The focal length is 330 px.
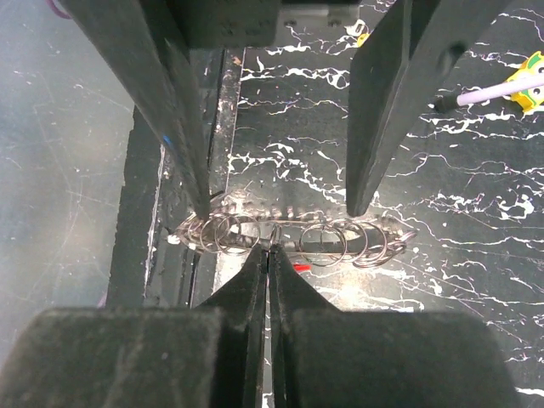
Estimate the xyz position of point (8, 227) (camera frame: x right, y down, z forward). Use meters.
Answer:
(-0.392, 0.030, 0.491)

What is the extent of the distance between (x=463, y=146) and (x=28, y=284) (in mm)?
636

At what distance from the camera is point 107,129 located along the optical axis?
48.1 cm

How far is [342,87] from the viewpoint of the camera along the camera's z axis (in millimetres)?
448

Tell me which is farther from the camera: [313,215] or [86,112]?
[86,112]

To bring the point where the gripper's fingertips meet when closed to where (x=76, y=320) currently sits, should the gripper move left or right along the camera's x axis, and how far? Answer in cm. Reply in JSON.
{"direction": "left", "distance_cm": 1.8}

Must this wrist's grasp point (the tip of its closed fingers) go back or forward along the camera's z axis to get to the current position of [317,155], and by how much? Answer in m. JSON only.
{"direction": "forward", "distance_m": 0.297}

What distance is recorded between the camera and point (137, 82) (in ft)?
0.33

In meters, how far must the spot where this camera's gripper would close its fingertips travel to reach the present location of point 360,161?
0.06

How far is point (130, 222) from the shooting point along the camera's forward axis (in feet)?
1.54

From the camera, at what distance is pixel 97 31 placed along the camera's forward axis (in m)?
0.09

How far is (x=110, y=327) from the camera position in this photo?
32mm

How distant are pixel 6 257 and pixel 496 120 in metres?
0.71

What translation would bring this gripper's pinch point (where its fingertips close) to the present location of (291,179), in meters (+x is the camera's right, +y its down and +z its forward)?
(0.027, -0.057, 0.299)

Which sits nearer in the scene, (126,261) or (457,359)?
(457,359)

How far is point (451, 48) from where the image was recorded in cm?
9.7

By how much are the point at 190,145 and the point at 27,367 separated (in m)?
0.10

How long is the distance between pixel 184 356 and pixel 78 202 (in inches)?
20.72

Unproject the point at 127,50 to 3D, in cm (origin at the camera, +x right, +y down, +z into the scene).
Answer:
(-4.0, -4.3, 9.1)

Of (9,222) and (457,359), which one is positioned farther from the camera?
(9,222)

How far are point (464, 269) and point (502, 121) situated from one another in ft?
0.64

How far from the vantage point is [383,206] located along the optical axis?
1.424ft

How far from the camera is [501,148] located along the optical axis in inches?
16.64

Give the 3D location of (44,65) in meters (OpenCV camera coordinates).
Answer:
(-0.345, -0.216, 0.499)

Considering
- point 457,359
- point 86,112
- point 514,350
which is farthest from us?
point 86,112

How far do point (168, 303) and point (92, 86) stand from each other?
13.22 inches

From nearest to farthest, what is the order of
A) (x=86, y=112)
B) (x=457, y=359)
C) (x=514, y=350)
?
(x=457, y=359), (x=514, y=350), (x=86, y=112)
